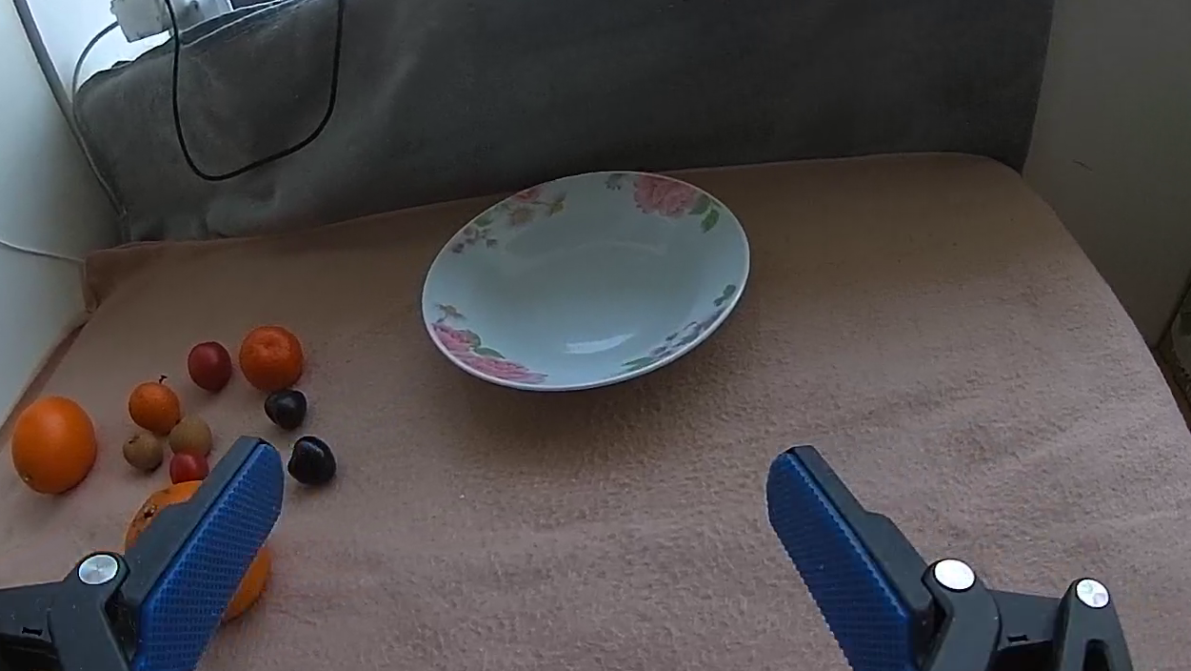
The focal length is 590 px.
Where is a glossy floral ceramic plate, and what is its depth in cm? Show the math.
Position in the image: (583, 282)
Edge pixels: (425, 321), (746, 241)
Apparent size = sqrt((746 - 425)**2 + (321 - 241)**2) = 331 px
Actual size ~ 17.7 cm
Depth = focal length * actual size / apparent size = 590 * 17.7 / 331 = 31.5 cm
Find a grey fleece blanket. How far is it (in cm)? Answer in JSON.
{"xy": [736, 32], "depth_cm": 31.7}
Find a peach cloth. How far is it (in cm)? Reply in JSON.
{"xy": [535, 664], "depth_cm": 18.0}
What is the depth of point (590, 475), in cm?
24.6
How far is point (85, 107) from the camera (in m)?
0.44
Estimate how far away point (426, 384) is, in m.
0.32
